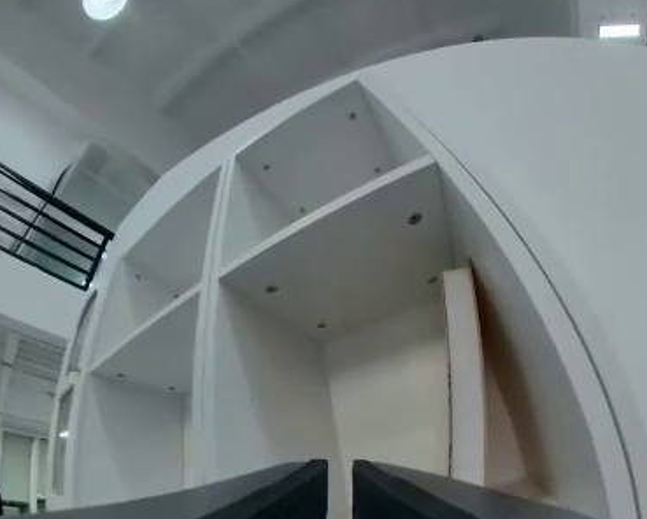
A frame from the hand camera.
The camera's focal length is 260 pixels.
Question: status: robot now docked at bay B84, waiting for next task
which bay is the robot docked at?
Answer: bay B84

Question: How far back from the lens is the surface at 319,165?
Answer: It's 0.552 metres away.

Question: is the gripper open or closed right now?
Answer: it looks nearly closed, with just a small gap between the fingertips.

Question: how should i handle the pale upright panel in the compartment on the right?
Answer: grip it gently by its front edge

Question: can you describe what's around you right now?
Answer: i'm looking up at a tall white shelving unit with several open compartments that look mostly empty, apart from a pale upright panel in one of them. there's a black railing off to the left and a high ceiling with a bright light above. the tips of two dark fingers show at the bottom of the view.

